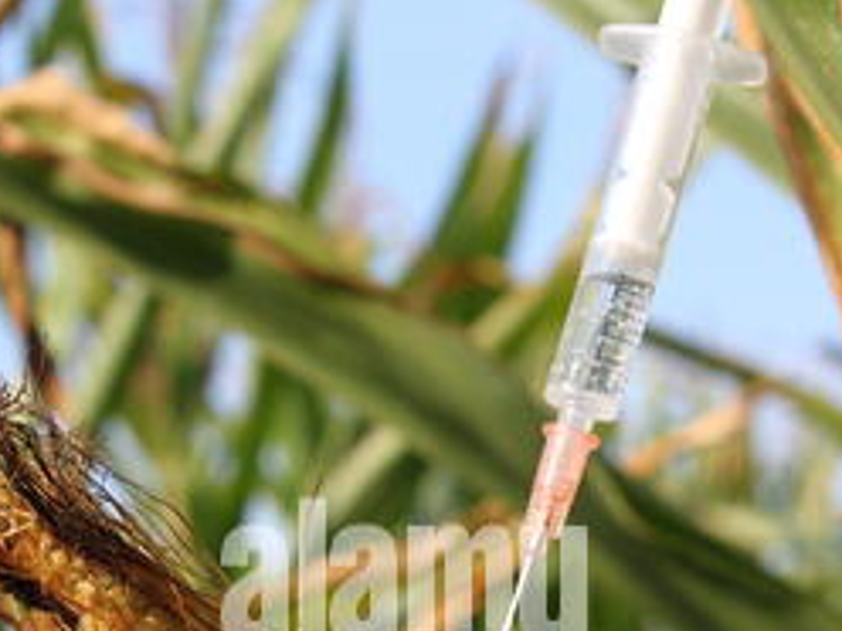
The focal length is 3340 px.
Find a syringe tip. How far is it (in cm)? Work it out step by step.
Pixel: (558, 480)
Edges: (538, 537), (575, 425)
Span in the image = √((575 − 538)² + (537 − 425)²) = 118 px
True span ≈ 1.6 cm
Depth = focal length × true span ÷ span in the image = 3340 × 1.6 ÷ 118 = 45.3 cm
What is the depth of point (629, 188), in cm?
45.4
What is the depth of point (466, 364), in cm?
66.3
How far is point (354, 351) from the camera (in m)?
0.664
